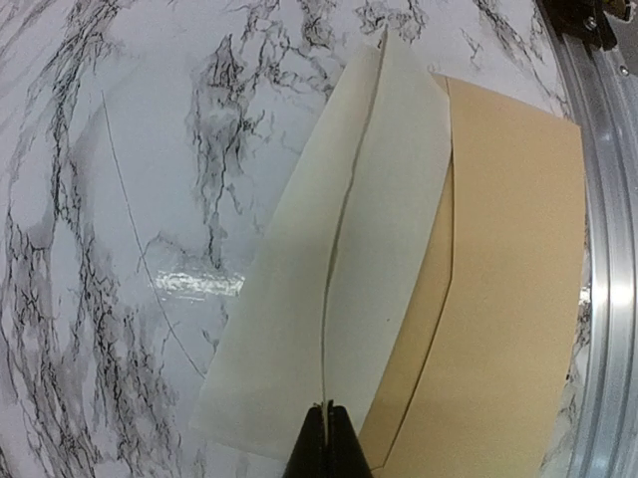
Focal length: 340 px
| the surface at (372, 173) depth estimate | 15.3 centimeters |
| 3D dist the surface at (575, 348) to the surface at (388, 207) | 13.2 centimeters |
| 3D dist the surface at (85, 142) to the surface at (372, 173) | 16.7 centimeters |
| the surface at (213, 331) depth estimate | 14.6 centimeters |
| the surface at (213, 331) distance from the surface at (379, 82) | 14.7 centimeters |
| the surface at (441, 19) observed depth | 17.0 centimeters |
